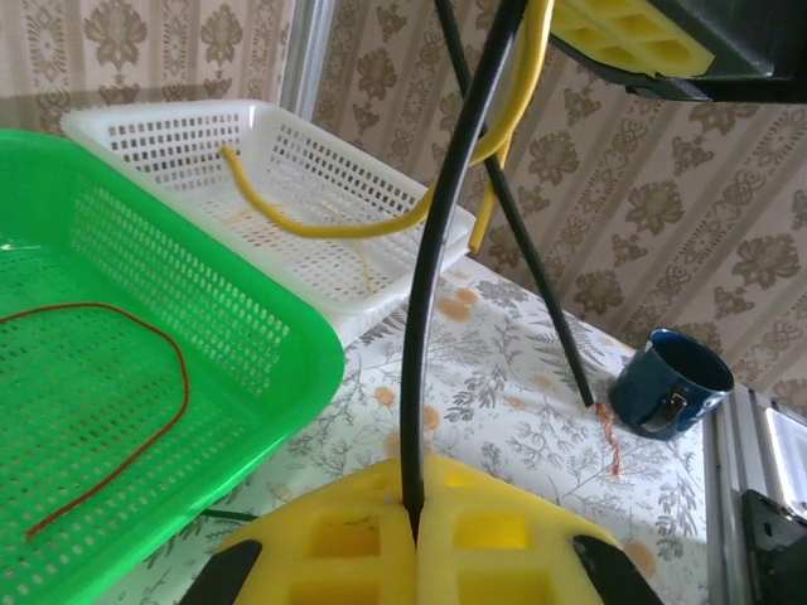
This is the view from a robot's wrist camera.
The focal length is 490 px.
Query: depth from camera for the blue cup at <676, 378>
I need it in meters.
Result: That's 0.456 meters.
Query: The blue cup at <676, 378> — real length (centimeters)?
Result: I'd say 11.7 centimeters.
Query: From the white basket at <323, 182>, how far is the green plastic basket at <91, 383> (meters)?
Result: Estimated: 0.349 meters.
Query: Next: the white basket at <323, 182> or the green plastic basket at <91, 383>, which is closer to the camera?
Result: It looks like the green plastic basket is nearer.
